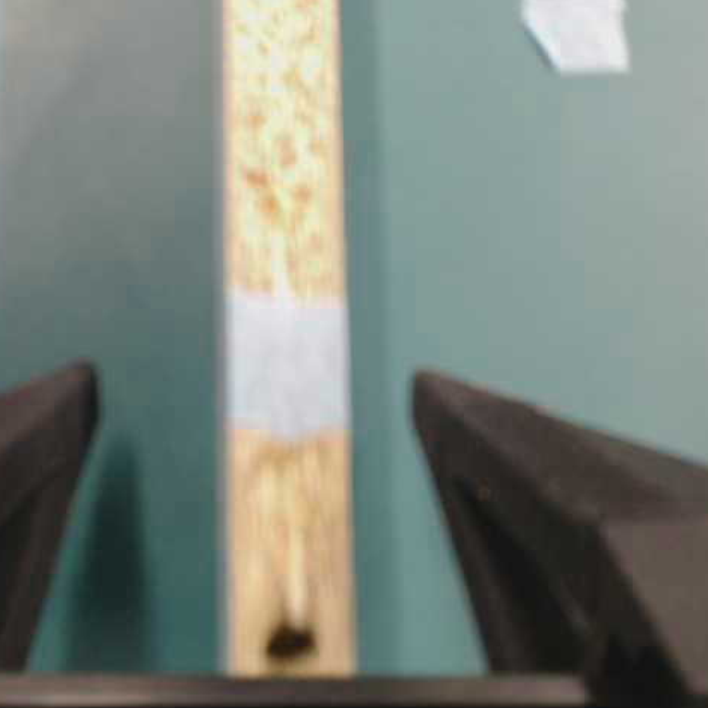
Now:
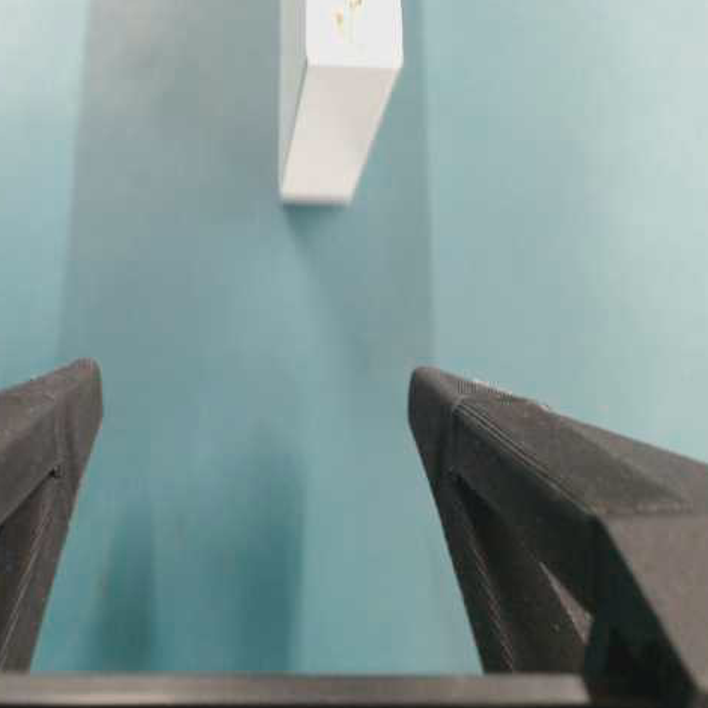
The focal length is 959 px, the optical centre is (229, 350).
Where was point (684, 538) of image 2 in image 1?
on the gripper
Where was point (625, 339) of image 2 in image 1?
out of view
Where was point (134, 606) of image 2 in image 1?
out of view
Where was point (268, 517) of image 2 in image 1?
out of view
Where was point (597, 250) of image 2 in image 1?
out of view
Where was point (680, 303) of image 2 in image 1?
out of view
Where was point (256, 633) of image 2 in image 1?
out of view
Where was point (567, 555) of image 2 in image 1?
on the gripper
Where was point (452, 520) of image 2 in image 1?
on the gripper
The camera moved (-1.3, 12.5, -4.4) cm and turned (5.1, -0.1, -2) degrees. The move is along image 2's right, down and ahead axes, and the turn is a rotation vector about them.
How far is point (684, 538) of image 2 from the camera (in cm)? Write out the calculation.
In image 1: it moves with the camera, so can't triangulate
Depth by eye ≈ 7.9 cm
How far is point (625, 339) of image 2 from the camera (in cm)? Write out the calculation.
In image 1: out of view, so can't triangulate
Depth by eye ≈ 20.0 cm
